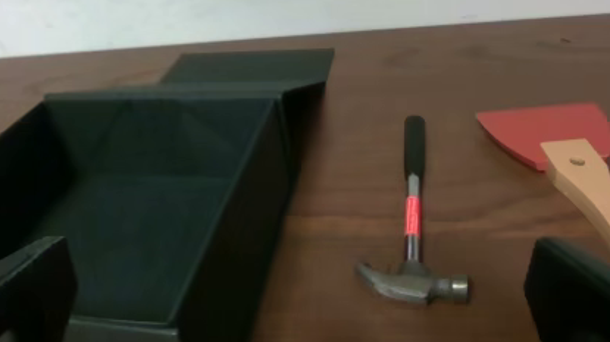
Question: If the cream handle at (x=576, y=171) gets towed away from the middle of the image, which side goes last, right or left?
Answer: left

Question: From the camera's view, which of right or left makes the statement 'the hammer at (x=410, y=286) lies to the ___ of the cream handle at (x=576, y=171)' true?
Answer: left

